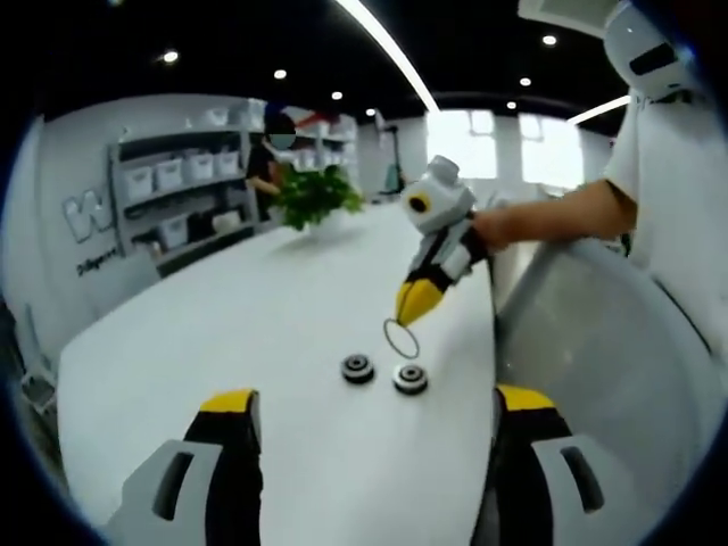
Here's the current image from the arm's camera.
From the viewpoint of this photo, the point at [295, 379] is 302 mm away.
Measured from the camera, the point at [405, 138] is 4791 mm away.
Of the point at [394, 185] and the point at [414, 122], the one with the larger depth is the point at [414, 122].
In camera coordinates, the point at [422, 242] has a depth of 303 mm.
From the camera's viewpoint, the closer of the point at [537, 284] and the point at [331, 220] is the point at [537, 284].
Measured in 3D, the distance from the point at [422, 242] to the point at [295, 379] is 250 mm.
